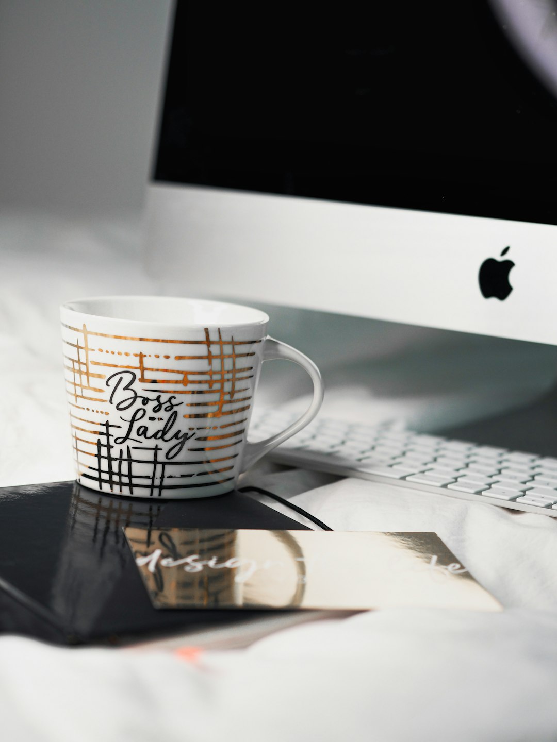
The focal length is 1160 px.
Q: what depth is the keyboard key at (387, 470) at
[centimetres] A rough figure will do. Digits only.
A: 58
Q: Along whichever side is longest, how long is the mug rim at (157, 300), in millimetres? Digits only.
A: 97
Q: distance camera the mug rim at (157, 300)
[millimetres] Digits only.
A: 575
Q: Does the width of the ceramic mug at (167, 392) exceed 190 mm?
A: no
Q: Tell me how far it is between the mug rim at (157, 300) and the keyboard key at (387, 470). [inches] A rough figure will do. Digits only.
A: 6
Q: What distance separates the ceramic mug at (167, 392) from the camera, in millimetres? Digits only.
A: 504
